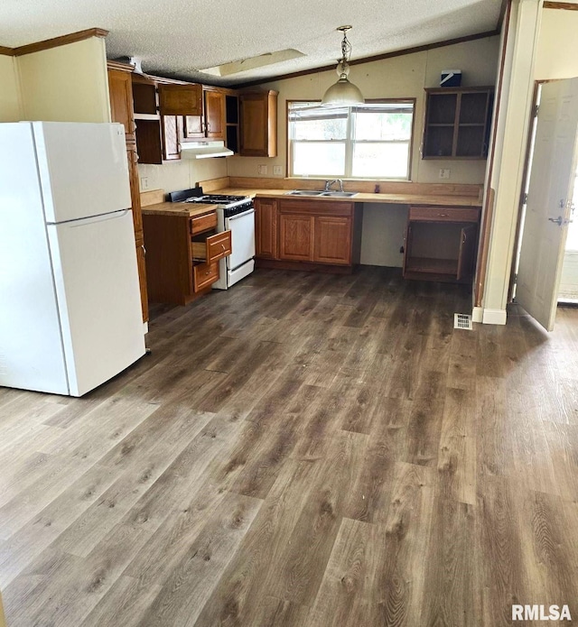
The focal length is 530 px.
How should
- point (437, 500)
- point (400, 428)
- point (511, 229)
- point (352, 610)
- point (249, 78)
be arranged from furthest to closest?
point (249, 78) > point (511, 229) > point (400, 428) > point (437, 500) > point (352, 610)

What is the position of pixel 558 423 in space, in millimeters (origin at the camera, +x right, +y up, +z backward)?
(1460, -597, -2855)

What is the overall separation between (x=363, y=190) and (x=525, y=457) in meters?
4.12

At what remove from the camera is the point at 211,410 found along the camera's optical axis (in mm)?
2984

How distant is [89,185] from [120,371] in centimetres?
119

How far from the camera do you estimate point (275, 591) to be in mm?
1781

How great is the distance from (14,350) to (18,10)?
1.83 m

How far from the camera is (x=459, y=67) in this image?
17.7 ft

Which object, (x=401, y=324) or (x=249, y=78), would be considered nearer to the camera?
(x=401, y=324)

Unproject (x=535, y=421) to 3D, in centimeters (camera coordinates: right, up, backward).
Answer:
(134, -59, -288)

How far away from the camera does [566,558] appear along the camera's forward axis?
192 cm

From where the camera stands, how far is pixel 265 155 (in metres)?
6.10

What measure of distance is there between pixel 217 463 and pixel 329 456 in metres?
0.54

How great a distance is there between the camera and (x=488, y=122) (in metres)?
5.23

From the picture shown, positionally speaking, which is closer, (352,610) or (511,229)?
(352,610)

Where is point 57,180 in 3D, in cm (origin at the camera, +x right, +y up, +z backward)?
(-122, 70, -278)

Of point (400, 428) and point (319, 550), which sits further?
point (400, 428)

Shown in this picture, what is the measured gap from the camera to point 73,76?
10.8ft

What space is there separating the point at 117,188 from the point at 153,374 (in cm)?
120

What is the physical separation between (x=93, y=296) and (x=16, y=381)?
71 centimetres

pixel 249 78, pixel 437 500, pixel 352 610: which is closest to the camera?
pixel 352 610

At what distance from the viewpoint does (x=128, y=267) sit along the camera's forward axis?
340 centimetres

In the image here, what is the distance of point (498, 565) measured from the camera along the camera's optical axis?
1893 mm
